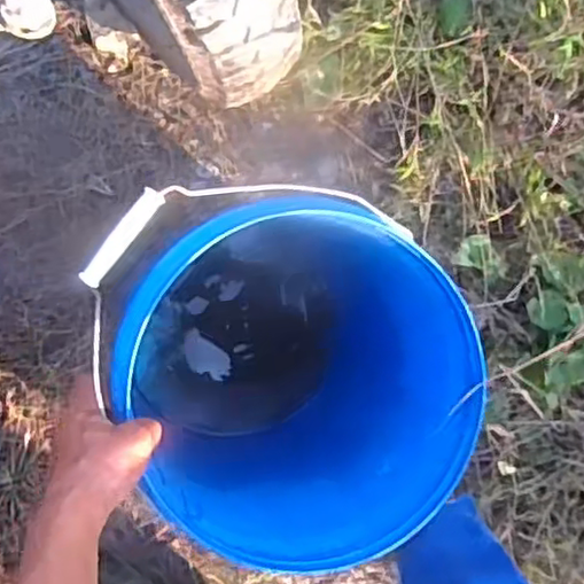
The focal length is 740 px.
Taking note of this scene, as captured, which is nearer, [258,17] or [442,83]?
[258,17]

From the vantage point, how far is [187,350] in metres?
0.91

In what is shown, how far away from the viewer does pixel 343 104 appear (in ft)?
2.93

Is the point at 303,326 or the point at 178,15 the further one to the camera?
the point at 303,326

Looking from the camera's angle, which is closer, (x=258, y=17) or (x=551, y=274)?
(x=258, y=17)

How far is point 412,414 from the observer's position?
779 mm

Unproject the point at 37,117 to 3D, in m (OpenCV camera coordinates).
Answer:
(-0.324, -0.222, 0.928)

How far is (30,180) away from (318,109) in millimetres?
376

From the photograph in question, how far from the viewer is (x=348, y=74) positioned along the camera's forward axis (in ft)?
2.88

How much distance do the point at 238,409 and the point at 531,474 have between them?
1.269 feet

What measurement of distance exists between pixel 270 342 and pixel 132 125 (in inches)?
12.84

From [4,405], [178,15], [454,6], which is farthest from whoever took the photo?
[4,405]

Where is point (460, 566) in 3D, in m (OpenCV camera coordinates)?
(0.192, 0.313, 0.868)

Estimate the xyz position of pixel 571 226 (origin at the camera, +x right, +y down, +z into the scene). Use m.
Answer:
(0.335, -0.079, 0.905)

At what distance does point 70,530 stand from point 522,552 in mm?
677

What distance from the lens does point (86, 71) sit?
925 mm

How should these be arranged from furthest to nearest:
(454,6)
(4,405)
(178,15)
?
(4,405) → (454,6) → (178,15)

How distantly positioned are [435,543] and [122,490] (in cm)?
50.2

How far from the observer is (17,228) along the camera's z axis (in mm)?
938

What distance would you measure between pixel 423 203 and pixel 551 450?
363 mm

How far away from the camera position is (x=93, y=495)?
19.60 inches

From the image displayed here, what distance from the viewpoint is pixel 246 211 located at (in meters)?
0.61

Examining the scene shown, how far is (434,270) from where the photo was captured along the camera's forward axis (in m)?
0.65
